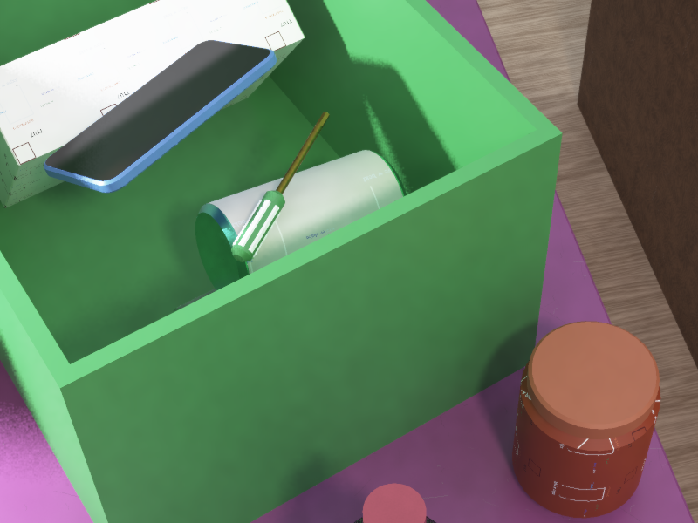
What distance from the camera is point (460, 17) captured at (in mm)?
1132

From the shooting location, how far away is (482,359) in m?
0.87

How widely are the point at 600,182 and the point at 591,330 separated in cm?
120.1

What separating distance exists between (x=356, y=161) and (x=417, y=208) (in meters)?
0.15

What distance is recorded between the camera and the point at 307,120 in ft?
3.48

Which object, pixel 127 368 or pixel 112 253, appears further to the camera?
pixel 112 253

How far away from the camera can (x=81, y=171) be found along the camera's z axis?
2.606 ft

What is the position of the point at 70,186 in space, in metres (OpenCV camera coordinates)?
(-0.209, -0.056, 1.024)

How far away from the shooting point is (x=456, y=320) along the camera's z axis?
2.689ft

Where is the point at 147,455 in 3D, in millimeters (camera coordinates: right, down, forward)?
(-108, 104, 732)

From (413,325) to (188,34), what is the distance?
0.826 feet

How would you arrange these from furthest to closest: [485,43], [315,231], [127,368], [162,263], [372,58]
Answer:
[485,43]
[162,263]
[372,58]
[315,231]
[127,368]

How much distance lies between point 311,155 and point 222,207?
229 millimetres

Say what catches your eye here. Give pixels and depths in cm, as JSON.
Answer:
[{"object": "jar", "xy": [585, 418], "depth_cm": 76.4}]

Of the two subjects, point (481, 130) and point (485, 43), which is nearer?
point (481, 130)

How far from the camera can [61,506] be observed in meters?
0.86

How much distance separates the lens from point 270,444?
2.612ft

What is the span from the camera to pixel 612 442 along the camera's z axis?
0.77m
